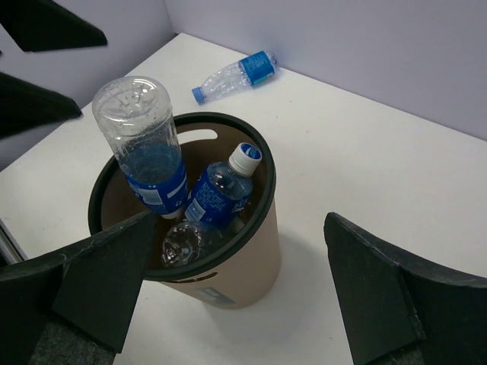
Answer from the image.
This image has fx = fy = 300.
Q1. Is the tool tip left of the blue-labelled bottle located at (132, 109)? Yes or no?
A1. no

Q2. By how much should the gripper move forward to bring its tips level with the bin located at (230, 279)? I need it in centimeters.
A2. approx. 4.0 centimeters

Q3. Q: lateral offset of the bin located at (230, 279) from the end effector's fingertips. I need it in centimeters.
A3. left 1.5 centimeters

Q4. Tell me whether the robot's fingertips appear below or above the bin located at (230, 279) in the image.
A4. above

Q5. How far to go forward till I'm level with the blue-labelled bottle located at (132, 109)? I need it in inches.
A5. approx. 4.8 inches

